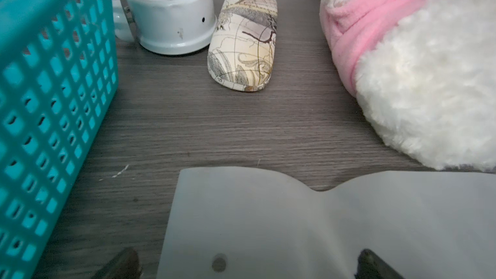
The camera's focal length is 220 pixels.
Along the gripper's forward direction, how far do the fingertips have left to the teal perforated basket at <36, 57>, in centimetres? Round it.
approximately 4 cm

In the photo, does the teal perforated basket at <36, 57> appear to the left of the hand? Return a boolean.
true

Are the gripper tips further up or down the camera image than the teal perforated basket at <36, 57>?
down

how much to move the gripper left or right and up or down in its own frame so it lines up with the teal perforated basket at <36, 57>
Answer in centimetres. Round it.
10 cm to the left, then 7 cm up

